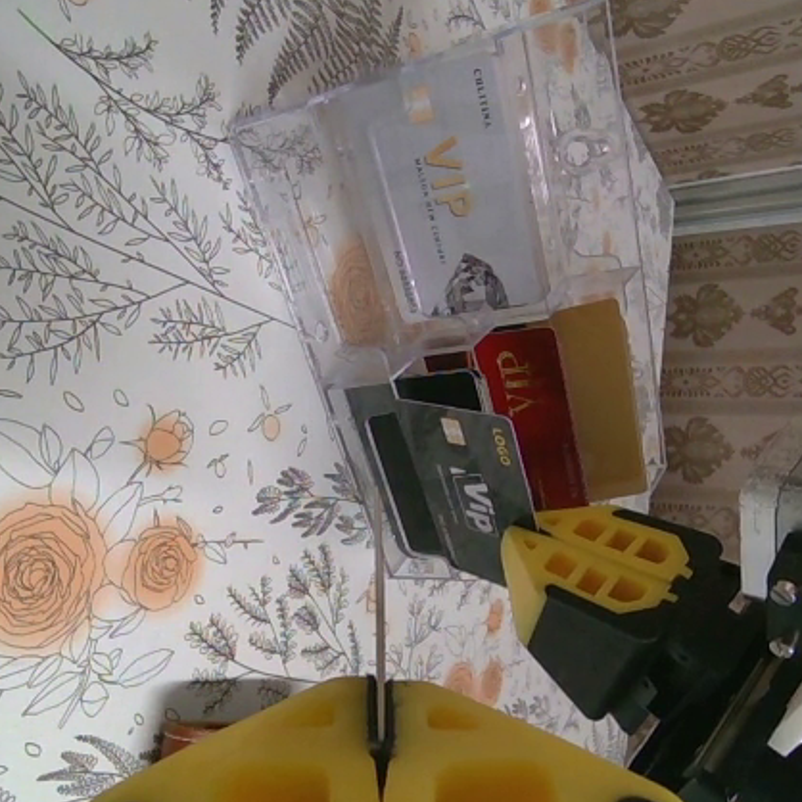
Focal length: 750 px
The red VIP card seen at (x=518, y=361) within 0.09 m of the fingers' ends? No
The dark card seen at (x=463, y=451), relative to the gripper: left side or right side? right
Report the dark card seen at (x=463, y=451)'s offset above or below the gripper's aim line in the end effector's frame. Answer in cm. down 5
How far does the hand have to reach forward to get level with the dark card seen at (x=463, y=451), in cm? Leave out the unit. 18
